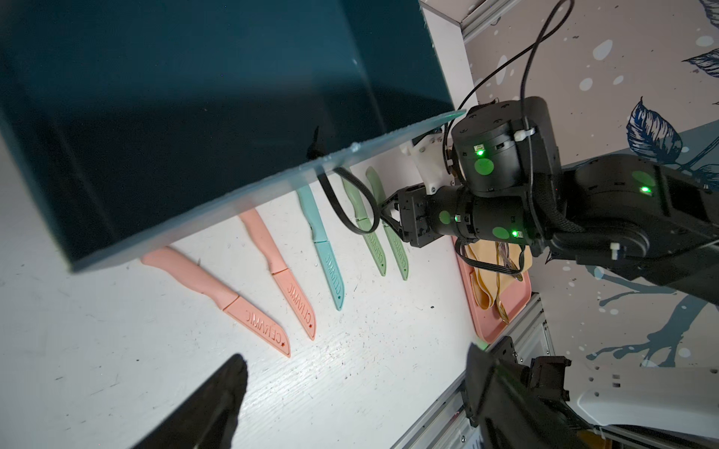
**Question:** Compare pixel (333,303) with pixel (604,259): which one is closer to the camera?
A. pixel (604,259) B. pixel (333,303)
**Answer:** A

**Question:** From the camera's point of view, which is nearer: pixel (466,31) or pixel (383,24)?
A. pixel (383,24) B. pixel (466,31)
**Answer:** A

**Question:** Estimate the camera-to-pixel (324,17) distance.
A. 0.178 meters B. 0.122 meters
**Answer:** A

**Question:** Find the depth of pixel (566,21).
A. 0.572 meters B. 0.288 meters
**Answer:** A

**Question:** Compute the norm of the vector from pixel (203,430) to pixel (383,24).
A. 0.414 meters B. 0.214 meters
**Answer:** B

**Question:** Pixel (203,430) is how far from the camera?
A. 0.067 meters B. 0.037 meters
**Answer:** A

